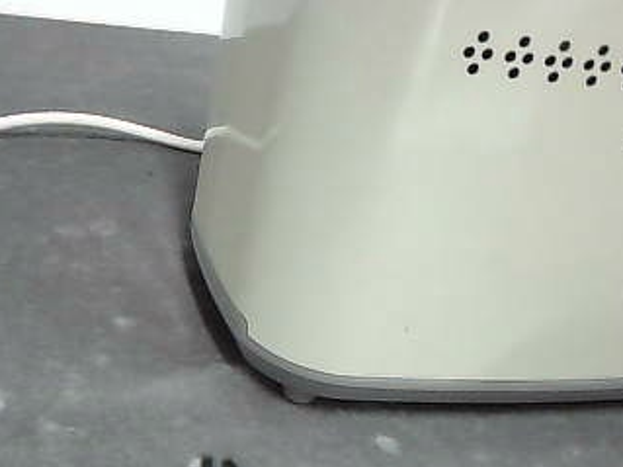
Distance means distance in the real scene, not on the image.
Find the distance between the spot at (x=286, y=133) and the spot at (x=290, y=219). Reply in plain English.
roughly 2.9 centimetres

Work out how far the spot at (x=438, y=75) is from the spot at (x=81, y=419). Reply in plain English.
Around 16.7 centimetres.

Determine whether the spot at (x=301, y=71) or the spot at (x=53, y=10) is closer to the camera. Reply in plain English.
I'd say the spot at (x=301, y=71).

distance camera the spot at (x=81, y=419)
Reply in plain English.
I'd say 30.7 centimetres.

